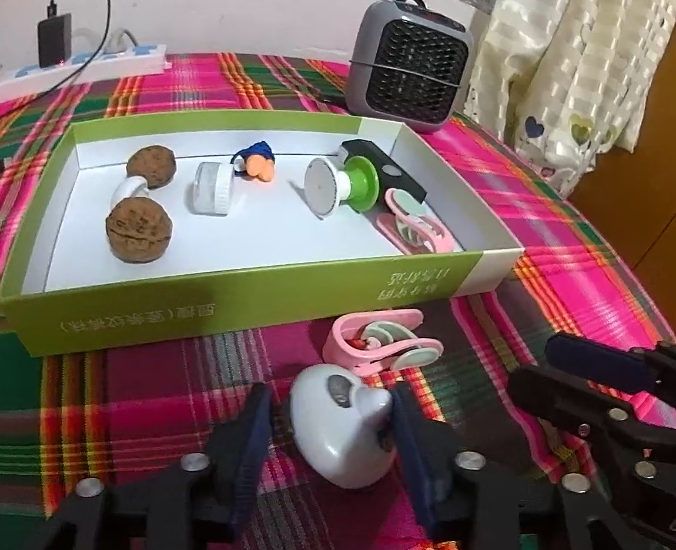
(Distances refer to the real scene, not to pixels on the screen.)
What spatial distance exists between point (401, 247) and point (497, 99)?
0.661 meters

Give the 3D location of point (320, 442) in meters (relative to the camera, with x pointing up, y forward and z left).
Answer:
(-0.048, 0.097, 0.005)

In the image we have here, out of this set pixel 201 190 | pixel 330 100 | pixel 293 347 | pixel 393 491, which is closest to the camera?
pixel 393 491

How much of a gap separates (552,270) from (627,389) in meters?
0.140

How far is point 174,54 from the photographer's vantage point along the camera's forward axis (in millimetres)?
422

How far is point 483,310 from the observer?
19.0 cm

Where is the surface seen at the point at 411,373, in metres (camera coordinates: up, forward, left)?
(-0.042, 0.149, -0.032)

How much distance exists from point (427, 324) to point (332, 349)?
2.41 inches

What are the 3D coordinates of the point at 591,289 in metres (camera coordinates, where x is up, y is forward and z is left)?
(-0.008, 0.247, -0.210)

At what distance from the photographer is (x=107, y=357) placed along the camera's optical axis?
0.117m

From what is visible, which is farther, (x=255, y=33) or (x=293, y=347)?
(x=255, y=33)

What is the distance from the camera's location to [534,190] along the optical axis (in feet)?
1.160

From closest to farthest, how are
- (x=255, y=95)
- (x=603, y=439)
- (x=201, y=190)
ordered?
(x=603, y=439) < (x=201, y=190) < (x=255, y=95)

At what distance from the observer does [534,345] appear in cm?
18.3

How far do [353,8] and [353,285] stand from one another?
0.595 m

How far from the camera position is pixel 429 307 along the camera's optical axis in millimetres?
179

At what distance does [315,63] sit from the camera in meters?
0.499

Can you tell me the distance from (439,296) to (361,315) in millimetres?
58

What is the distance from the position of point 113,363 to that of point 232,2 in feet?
1.868

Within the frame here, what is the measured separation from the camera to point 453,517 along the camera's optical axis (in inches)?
2.41

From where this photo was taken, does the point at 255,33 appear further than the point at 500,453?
Yes

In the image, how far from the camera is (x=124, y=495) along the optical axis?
0.061 meters

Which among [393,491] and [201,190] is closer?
[393,491]
